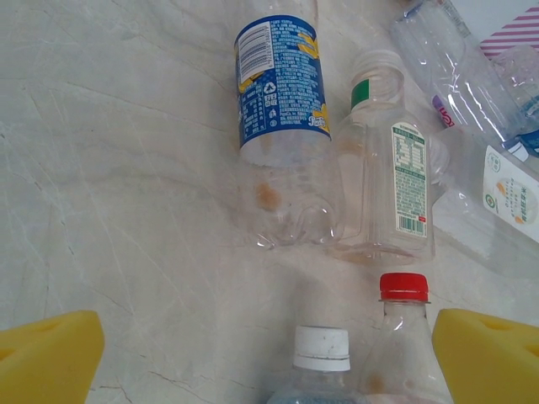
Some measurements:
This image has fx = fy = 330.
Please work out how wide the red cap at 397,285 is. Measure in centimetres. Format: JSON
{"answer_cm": 1.7}
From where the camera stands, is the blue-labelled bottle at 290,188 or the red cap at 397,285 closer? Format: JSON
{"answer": "blue-labelled bottle"}
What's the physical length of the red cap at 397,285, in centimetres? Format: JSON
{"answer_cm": 3.0}
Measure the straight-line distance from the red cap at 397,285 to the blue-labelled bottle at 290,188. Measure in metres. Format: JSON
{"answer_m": 0.099}
